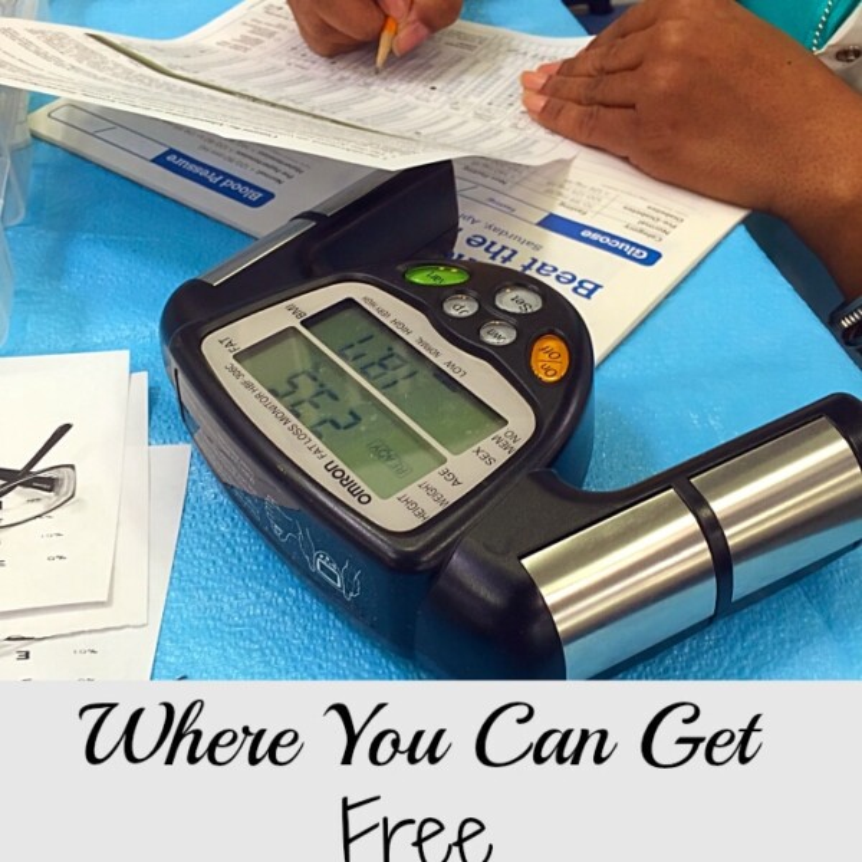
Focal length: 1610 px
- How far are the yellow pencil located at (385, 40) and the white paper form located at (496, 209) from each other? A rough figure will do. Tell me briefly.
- Straight line: 9 centimeters.
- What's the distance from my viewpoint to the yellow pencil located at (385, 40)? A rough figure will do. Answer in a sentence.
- Its depth is about 55 centimeters.
